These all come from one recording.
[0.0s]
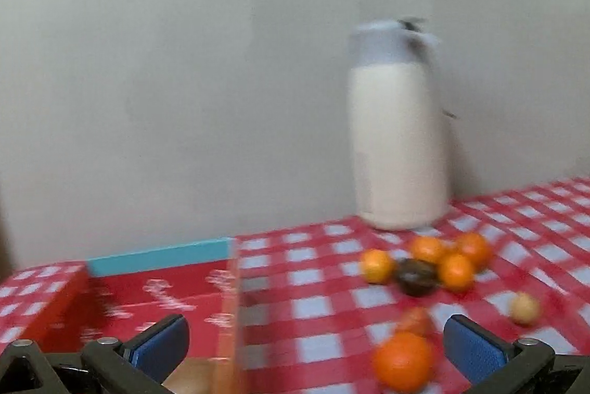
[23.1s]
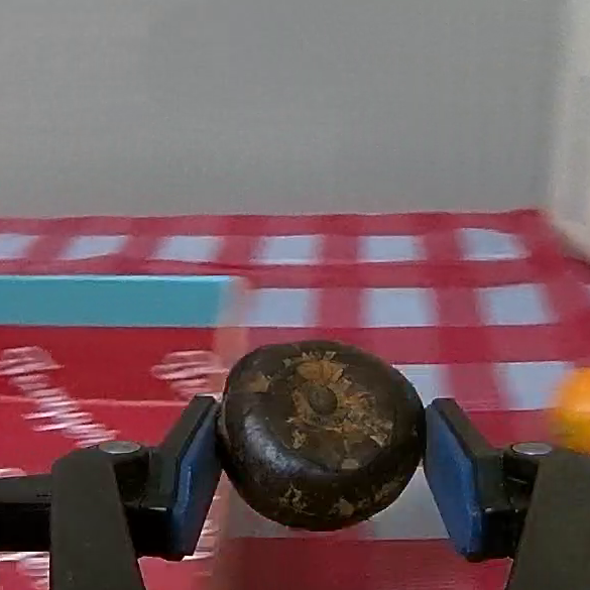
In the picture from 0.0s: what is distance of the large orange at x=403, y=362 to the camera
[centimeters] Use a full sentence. The distance from the camera to the large orange at x=403, y=362 comes out to 21.3cm.
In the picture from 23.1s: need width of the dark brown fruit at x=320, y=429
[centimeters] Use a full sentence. The span of the dark brown fruit at x=320, y=429 from edge to edge is 3.6cm.
